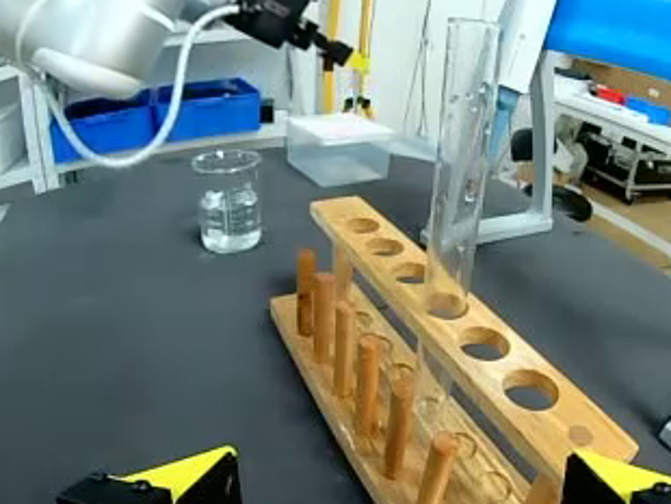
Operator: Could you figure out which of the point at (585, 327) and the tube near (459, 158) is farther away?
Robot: the point at (585, 327)
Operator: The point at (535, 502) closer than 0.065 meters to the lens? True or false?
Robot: false
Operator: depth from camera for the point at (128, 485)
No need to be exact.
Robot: 7 centimeters
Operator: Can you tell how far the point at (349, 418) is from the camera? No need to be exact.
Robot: 23 centimeters
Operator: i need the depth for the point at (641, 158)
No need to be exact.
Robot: 266 centimeters
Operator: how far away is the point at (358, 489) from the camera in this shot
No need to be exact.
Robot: 21 centimeters
